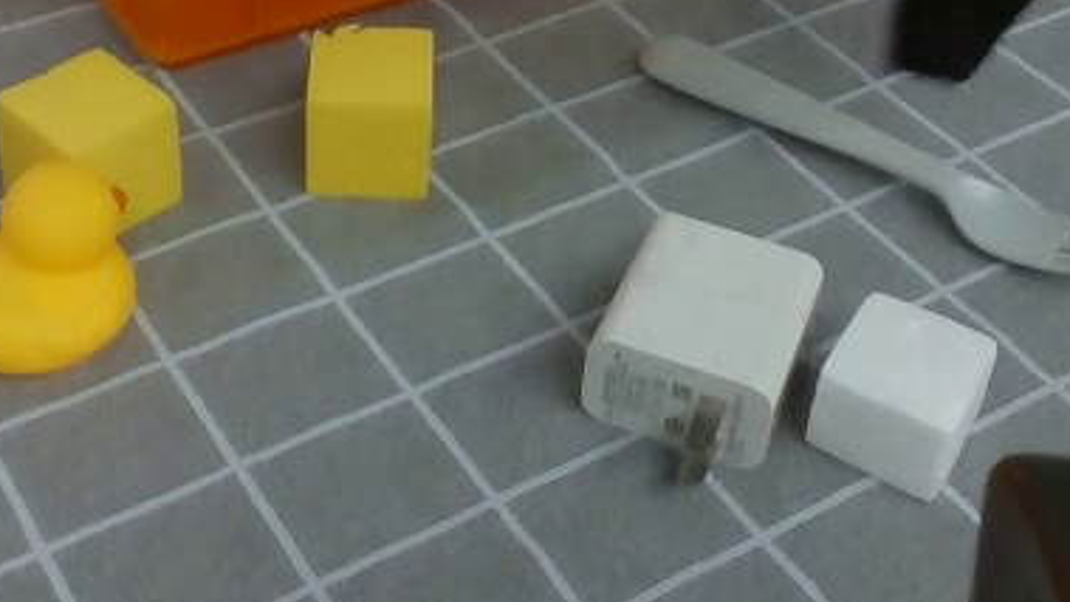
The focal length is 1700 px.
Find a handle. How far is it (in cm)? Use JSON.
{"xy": [684, 66], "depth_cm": 54.2}
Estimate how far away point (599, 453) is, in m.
0.418
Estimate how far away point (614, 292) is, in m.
0.464
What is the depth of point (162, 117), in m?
0.471
